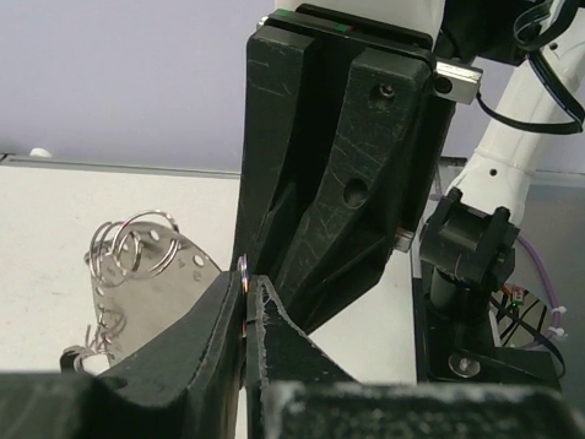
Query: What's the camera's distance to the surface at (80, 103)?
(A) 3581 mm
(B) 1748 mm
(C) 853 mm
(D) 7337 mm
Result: C
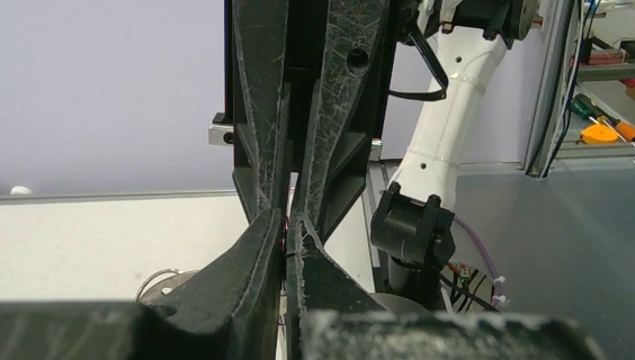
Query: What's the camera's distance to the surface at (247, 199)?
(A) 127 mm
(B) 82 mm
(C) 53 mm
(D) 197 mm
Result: D
